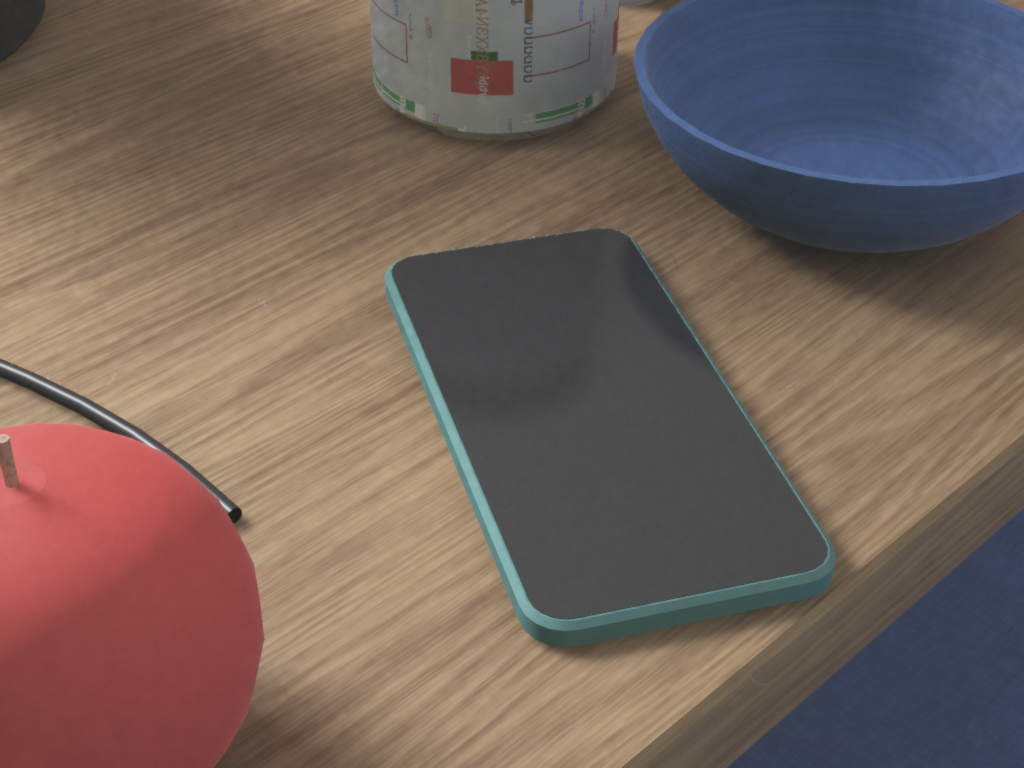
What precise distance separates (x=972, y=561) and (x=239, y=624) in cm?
107.0

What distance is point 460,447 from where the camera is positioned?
0.420 metres

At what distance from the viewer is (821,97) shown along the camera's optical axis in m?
0.563

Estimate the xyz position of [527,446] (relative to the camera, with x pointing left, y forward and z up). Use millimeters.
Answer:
(-4, 420, -15)

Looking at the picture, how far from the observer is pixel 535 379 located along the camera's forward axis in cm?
44.2

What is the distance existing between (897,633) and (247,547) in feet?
3.005

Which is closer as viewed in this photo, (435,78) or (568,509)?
(568,509)

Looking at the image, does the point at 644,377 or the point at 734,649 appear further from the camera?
the point at 644,377

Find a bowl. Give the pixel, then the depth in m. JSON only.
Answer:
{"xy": [844, 115], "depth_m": 0.561}

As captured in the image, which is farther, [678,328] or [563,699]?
[678,328]

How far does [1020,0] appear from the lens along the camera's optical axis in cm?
65.1

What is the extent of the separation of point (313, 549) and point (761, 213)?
165 mm

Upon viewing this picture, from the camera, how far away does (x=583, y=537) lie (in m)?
0.394

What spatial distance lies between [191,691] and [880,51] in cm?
35.6

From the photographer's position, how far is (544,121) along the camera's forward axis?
21.80 inches

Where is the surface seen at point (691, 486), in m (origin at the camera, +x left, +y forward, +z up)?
(-0.043, 0.408, -0.025)

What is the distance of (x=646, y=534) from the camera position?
39.5 centimetres

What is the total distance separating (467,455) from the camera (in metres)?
0.418
